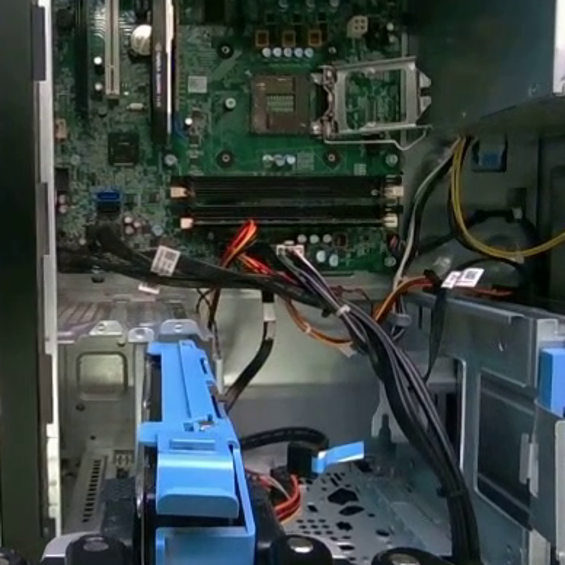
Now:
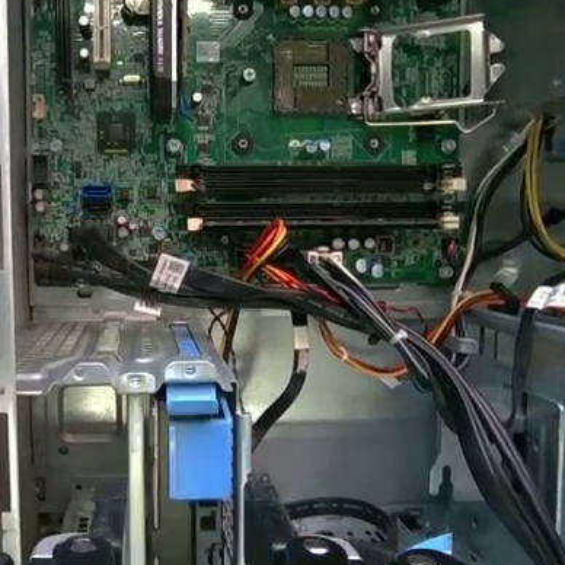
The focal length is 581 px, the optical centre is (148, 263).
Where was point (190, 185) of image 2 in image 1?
[182, 192]
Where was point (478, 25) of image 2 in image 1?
[411, 65]
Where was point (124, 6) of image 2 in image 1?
[130, 48]
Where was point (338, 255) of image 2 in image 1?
[300, 248]
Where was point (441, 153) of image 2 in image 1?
[386, 166]
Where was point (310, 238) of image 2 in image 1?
[279, 234]
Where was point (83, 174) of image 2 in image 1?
[97, 182]
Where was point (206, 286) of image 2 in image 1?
[193, 270]
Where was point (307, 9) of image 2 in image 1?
[277, 50]
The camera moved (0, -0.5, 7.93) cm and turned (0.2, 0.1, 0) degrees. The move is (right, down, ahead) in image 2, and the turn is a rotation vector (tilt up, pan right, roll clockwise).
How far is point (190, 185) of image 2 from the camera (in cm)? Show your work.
Same point in image 1: (182, 192)
Lens distortion: small
Corrected for the turn = (182, 192) rotated by (-0.2, -0.1, 0) degrees = (181, 194)
Shift in x = 181 - 190 = -9 px, too small to triangulate
Depth by eye: about 30.9 cm
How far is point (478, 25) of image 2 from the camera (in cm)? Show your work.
Same point in image 1: (411, 65)
Lens distortion: small
Corrected for the turn = (411, 65) rotated by (-0.2, -0.1, 0) degrees = (409, 67)
Shift in x = 409 - 478 = -69 px
Pixels from centre = 409 - 148 = 261 px
Depth = (focal length * move right - pixels from centre * move ahead) / shift = (581 * 0 - 261 * 7.93) / (-69) = (0 - 2069.73) / (-69) = -2069.73 / (-69) = 30.0 cm
